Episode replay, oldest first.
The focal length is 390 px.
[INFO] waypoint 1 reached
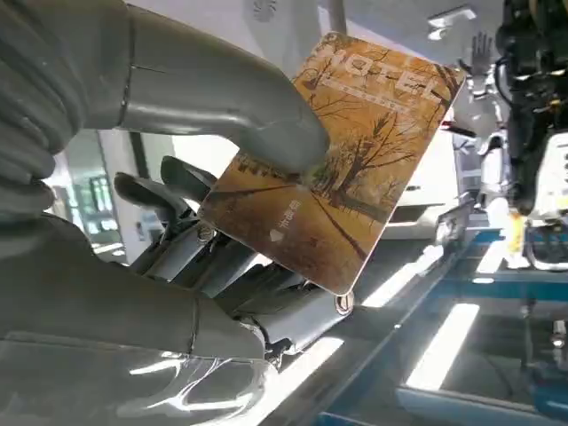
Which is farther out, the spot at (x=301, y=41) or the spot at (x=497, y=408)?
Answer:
the spot at (x=497, y=408)
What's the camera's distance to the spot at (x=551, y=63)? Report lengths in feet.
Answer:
5.2 feet
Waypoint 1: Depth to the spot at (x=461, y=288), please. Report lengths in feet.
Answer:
12.5 feet
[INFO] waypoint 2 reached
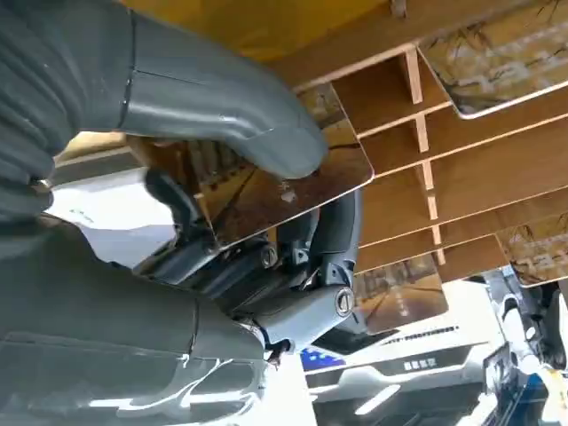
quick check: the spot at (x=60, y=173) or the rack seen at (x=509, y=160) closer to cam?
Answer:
the rack seen at (x=509, y=160)
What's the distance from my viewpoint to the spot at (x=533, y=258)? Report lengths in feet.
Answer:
0.7 feet
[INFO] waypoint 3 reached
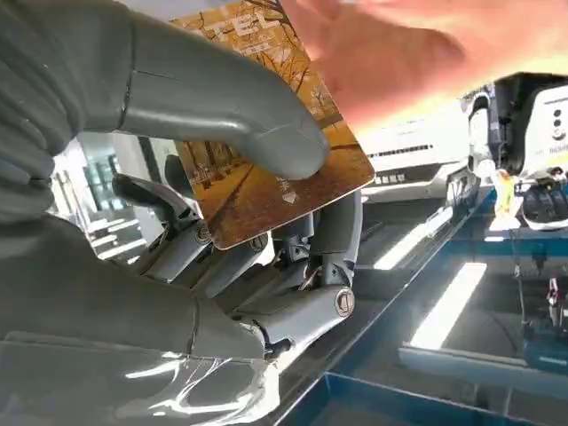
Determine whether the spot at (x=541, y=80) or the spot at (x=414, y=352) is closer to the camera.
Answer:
the spot at (x=541, y=80)
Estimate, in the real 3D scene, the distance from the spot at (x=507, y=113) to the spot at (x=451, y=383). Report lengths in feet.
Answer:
5.3 feet
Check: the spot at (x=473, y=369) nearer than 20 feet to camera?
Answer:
yes
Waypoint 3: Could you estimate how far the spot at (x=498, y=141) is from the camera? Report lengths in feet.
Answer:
5.4 feet
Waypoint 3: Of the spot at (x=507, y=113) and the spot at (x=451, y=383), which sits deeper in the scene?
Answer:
the spot at (x=451, y=383)
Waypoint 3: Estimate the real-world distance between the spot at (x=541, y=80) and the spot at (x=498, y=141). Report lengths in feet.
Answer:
1.0 feet
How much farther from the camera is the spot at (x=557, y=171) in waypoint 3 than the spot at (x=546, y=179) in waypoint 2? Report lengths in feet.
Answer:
4.5 feet
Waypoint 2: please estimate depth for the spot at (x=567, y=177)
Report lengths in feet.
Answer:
0.6 feet
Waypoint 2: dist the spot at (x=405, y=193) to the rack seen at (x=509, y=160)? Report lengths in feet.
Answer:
0.2 feet
